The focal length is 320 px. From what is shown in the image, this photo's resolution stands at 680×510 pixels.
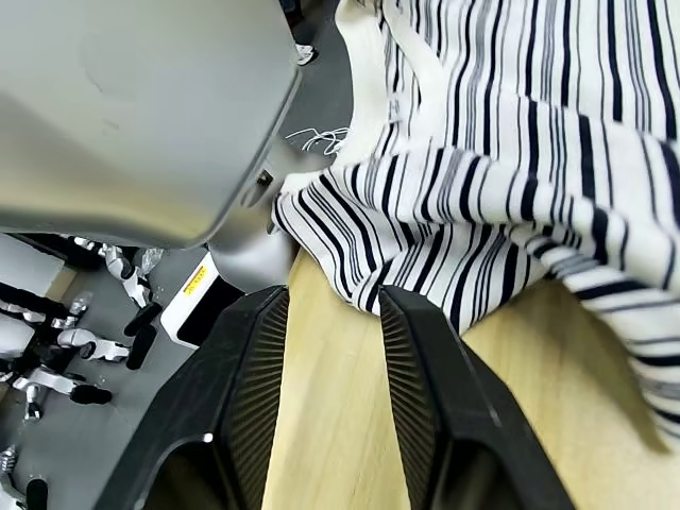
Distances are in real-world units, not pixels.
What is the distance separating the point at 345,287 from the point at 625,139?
0.416 ft

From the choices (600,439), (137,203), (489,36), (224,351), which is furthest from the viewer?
(489,36)

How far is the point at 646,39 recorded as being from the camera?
13.2 cm

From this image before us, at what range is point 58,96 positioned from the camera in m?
0.095

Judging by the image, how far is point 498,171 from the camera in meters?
0.122

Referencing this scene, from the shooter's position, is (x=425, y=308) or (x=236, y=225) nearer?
(x=425, y=308)

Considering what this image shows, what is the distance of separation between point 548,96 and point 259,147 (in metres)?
0.138

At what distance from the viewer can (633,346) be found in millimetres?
94

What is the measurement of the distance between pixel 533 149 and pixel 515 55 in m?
0.060

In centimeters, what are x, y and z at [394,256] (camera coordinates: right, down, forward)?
(2.6, -0.8, 15.2)

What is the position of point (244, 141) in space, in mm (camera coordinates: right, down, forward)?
(-46, -63, 155)

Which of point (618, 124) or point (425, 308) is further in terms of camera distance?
point (618, 124)

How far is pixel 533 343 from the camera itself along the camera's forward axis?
0.372 feet

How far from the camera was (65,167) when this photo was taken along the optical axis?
10.3 centimetres

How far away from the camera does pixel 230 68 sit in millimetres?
138

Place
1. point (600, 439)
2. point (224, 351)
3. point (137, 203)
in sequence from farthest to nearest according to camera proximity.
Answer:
point (137, 203) > point (600, 439) > point (224, 351)

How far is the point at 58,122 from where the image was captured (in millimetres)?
97

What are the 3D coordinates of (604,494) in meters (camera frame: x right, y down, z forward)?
(0.072, 0.061, 0.087)

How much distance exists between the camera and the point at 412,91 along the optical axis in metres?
0.192

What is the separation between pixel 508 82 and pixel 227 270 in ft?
0.637

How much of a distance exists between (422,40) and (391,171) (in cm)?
10.6

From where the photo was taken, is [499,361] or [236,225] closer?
[499,361]

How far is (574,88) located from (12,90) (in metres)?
0.203
